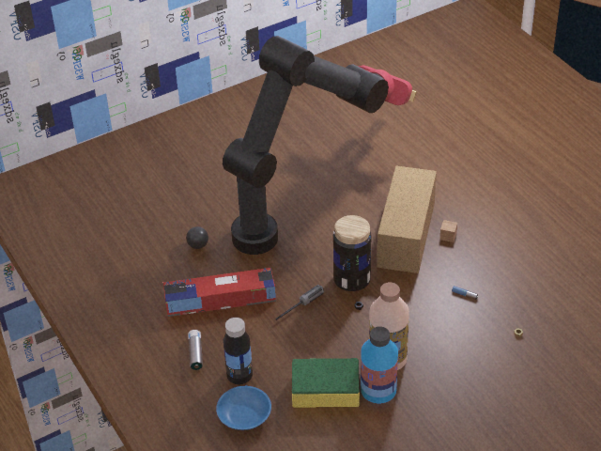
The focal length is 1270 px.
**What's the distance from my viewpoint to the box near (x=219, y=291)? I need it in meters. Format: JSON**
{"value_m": 2.1}

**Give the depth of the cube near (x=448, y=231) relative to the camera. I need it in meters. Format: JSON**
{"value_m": 2.2}

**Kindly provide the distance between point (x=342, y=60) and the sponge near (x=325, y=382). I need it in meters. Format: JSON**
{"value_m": 0.9}

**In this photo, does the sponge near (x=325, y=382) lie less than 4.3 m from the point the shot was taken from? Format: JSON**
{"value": true}

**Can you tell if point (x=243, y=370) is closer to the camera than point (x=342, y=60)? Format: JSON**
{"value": true}

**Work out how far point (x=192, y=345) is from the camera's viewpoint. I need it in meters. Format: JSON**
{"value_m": 2.1}

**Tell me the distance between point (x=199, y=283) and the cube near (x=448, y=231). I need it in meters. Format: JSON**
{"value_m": 0.4}

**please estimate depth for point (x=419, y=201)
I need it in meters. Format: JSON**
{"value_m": 2.2}

